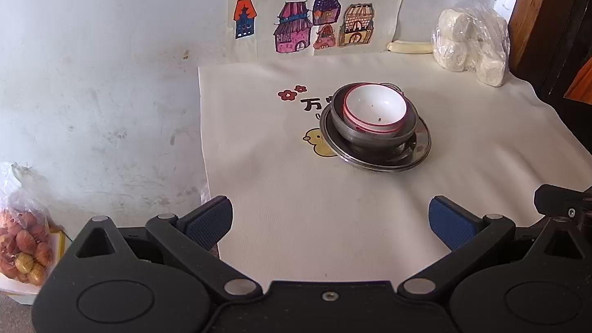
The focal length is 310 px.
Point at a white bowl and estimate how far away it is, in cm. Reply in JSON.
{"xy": [378, 110], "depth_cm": 40.7}
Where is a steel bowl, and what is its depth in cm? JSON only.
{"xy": [371, 141], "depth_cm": 38.2}
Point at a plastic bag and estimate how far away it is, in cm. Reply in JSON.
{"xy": [469, 36], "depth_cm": 61.0}
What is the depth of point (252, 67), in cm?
58.1
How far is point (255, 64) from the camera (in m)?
0.592
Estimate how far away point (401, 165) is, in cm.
39.6
